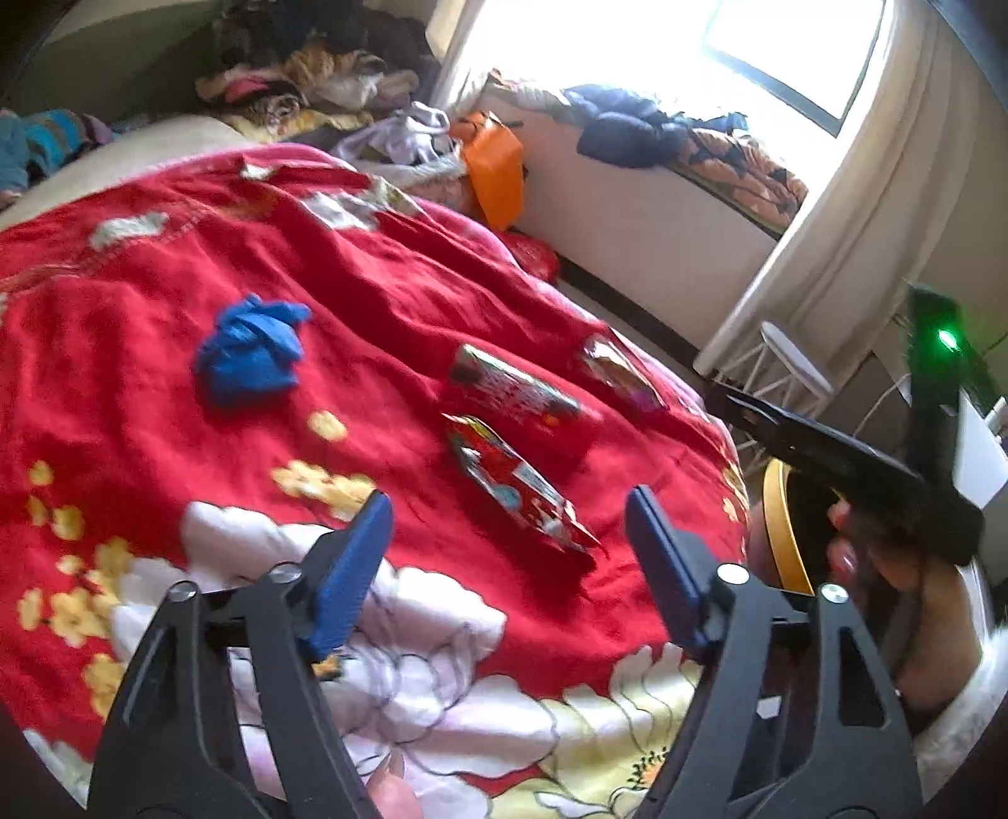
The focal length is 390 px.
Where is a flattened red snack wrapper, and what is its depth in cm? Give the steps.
Position in the image: (516, 491)
Opposite edges: (497, 503), (532, 467)
Apparent span = sqrt((532 - 497)^2 + (503 - 467)^2) = 50 px
True span ≈ 2.4 cm
Distance from the camera = focal length * true span / apparent span = 390 * 2.4 / 50 = 18.7 cm
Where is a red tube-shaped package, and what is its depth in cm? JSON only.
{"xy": [514, 388], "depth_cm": 21.4}
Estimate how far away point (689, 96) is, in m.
1.092
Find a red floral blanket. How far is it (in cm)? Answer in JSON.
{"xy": [391, 296], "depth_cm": 23.7}
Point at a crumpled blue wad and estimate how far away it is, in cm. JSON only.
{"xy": [251, 350], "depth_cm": 15.9}
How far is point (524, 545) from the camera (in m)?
0.177
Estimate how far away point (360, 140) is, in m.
1.063
